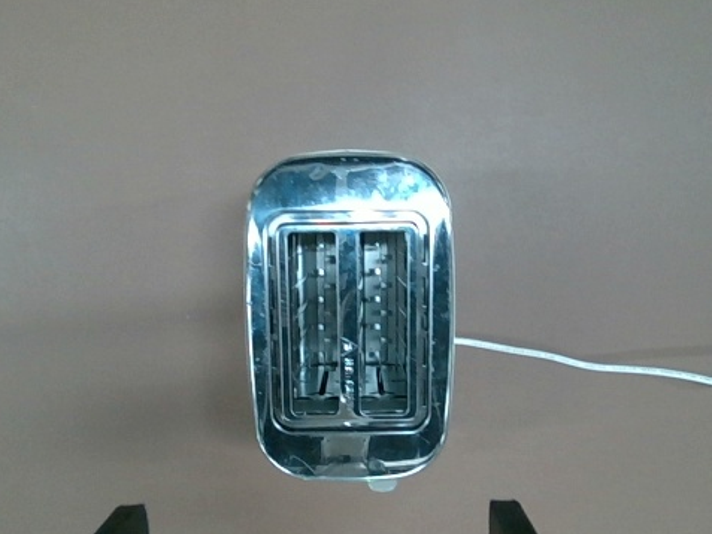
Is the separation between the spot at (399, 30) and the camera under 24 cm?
no

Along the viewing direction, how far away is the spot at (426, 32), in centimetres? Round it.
That's 58 cm.

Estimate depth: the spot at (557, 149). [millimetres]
It's 590 mm away.

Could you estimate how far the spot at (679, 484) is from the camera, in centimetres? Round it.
That's 61 cm.

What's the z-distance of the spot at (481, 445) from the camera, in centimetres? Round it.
Roughly 61 cm from the viewpoint.

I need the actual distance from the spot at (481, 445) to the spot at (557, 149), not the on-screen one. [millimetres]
Estimated: 319 mm.

